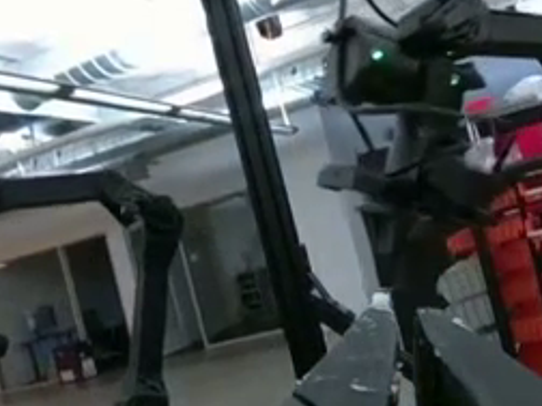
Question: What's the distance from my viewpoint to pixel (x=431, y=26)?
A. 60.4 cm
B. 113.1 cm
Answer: A.

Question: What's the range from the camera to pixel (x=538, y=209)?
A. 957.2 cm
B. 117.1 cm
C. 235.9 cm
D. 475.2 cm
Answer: C.

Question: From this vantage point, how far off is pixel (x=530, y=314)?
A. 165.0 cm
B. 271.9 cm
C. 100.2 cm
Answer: B.

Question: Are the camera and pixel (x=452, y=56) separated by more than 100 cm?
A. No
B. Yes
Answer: A.

